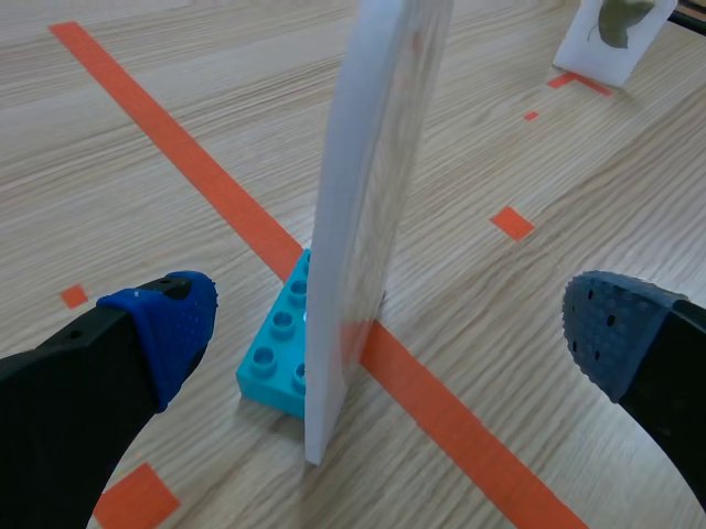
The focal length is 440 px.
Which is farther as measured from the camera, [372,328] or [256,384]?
[372,328]

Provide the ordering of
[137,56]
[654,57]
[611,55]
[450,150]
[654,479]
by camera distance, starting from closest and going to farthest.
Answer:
[654,479]
[450,150]
[137,56]
[611,55]
[654,57]

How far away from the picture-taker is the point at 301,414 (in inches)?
6.22

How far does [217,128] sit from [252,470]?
198mm

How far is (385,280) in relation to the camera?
8.05 inches

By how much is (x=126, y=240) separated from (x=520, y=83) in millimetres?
310

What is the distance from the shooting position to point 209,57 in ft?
1.01

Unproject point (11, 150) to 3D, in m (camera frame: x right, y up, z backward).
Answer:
(-0.183, 0.065, -0.228)

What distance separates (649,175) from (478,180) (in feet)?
0.41

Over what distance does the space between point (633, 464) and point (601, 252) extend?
0.375ft

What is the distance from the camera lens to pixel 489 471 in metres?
0.16

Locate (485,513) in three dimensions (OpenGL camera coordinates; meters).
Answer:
(0.045, -0.084, -0.151)

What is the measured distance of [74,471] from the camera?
0.07 m

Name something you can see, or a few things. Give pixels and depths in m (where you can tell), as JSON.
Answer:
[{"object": "upright leaf card", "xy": [370, 165]}, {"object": "teal brick", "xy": [277, 353], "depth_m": 0.156}]

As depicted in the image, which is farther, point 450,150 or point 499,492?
point 450,150

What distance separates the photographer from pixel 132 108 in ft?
0.86

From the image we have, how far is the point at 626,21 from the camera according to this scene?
33.0 cm

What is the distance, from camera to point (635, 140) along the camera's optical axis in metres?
0.32
